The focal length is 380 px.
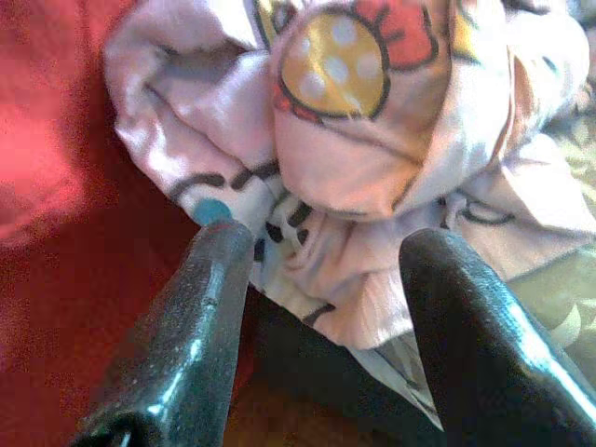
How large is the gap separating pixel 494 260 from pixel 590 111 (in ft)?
0.525

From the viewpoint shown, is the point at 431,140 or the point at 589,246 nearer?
the point at 431,140

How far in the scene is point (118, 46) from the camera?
0.218m

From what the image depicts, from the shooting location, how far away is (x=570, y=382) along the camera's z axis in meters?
0.055

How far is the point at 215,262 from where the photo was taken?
0.077 meters

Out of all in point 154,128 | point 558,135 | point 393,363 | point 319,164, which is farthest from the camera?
point 393,363

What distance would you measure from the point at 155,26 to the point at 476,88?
0.180 meters

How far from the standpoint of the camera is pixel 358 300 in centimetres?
21.5

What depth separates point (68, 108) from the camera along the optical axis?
205 mm

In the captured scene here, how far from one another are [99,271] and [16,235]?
0.240ft

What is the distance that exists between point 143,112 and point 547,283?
10.49 inches

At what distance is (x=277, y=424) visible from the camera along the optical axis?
0.534m

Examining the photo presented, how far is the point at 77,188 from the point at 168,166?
0.188ft

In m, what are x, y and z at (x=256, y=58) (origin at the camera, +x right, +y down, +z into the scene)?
(-0.024, -0.096, 0.217)

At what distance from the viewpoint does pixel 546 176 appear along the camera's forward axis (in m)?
0.217

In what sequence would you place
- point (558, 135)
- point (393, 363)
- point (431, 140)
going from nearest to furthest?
point (431, 140) < point (558, 135) < point (393, 363)

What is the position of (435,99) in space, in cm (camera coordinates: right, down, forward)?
(6.2, -5.6, 17.0)

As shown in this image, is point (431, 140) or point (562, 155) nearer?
point (431, 140)

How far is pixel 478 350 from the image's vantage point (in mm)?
65

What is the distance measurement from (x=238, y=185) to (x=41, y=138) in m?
0.103

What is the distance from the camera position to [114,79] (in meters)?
0.217

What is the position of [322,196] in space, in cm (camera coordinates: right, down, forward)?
(1.2, -1.4, 19.1)
